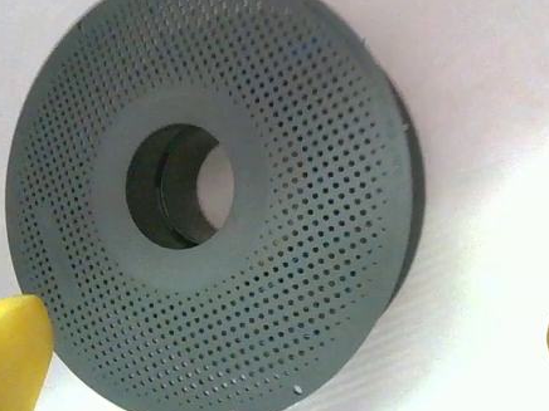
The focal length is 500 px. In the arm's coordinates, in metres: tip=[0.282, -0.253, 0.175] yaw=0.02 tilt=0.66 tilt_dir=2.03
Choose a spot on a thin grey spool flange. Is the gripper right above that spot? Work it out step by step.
Thin grey spool flange: at (202, 328)
Going straight down, the gripper lands at: (379, 263)
Error right in the picture ≈ -0.075 m
Error up in the picture ≈ -0.029 m
Picture right, in the arm's axes = (cos(yaw), sin(yaw)) = (cos(0.02), sin(0.02)) = (1.000, 0.020)
Picture up, in the arm's axes = (-sin(yaw), cos(yaw)) = (-0.020, 1.000)
Move = error right * picture right + error up * picture up = -0.075 * (1.000, 0.020) + (-0.029) * (-0.020, 1.000) = (-0.074, -0.031) m
New position = tip + move = (0.282, -0.253) + (-0.074, -0.031) = (0.208, -0.284) m
Distance to move = sqrt((-0.074)^2 + (-0.031)^2) = 0.080 m
Lined up (within 0.02 m)? 0.080 >= 0.02, so no
